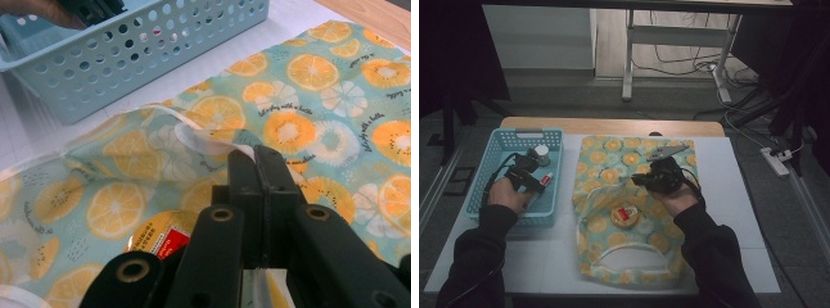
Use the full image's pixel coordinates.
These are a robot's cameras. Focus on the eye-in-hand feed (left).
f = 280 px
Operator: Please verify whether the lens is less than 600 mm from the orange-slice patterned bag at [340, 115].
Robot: Yep.
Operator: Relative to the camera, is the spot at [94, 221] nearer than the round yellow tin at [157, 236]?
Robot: Nope.
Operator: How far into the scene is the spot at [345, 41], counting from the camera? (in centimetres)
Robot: Looks like 29.1 cm.
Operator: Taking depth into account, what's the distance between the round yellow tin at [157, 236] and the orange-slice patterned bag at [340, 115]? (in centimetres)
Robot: They're about 18.9 cm apart.
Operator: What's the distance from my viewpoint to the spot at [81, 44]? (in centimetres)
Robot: Maybe 23.6 cm.
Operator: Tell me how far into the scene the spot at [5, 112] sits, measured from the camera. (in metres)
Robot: Depth: 0.317 m.
